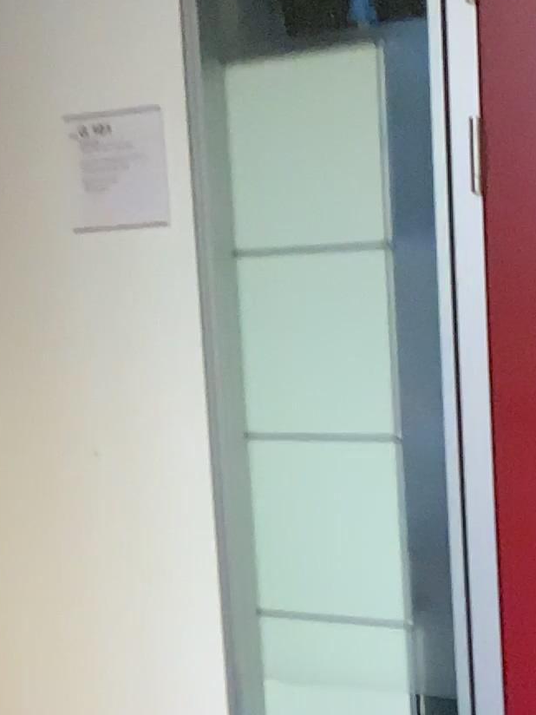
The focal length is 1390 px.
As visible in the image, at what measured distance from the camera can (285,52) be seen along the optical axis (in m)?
2.63

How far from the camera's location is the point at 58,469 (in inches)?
107

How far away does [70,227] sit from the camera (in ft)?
8.64

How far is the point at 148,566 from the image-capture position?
8.70ft

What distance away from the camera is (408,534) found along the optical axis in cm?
249

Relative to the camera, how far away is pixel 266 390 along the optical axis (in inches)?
104

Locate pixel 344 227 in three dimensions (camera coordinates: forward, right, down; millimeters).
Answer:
(2514, 136, -232)

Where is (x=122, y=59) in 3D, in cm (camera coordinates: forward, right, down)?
(254, -27, -55)

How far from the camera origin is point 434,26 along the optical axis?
7.61 ft

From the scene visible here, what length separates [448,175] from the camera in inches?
90.7

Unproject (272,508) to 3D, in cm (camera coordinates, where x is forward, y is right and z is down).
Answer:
(265, 1, 29)

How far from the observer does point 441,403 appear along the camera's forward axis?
7.72ft
